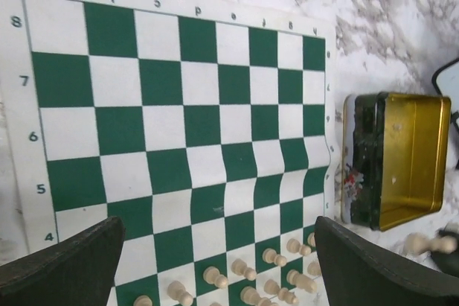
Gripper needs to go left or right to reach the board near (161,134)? left
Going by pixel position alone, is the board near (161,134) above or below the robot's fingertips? above
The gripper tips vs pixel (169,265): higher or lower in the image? higher
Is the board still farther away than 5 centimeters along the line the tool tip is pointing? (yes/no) yes
